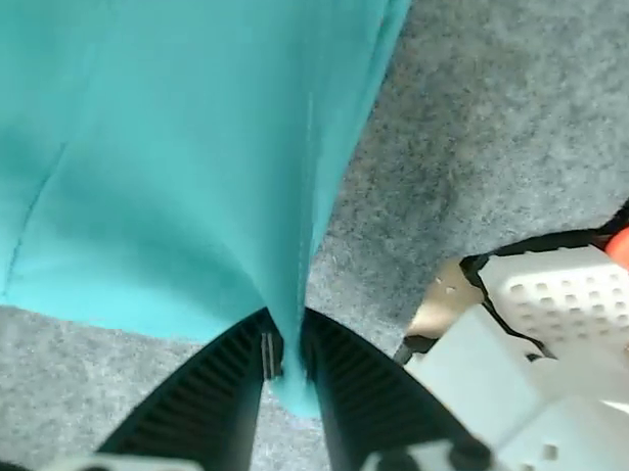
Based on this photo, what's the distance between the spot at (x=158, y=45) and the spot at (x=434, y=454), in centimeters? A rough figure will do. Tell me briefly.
About 11 cm.

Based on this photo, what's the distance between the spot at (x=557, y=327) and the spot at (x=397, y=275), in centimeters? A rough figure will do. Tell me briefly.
About 6 cm.

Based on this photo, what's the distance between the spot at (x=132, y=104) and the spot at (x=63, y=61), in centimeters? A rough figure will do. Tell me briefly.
About 2 cm.

